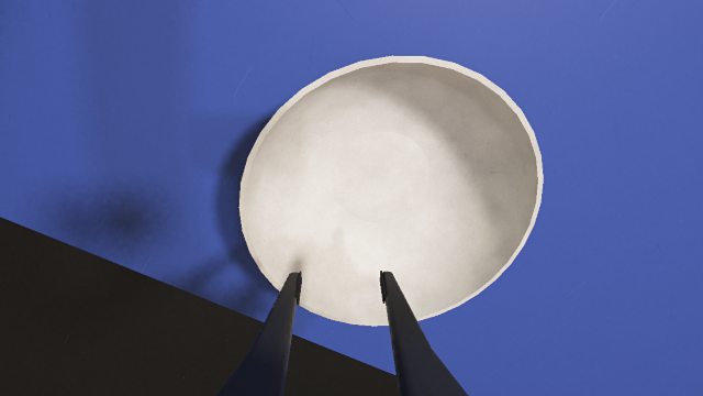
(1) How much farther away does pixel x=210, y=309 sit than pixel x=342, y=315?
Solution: 87.3cm
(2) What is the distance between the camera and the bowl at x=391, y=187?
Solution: 26.9cm
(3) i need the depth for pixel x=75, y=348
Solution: 115.9cm
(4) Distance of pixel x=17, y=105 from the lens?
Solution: 22.7cm
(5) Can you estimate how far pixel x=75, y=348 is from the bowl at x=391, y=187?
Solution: 137.1cm
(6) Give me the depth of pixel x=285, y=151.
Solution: 22.9cm
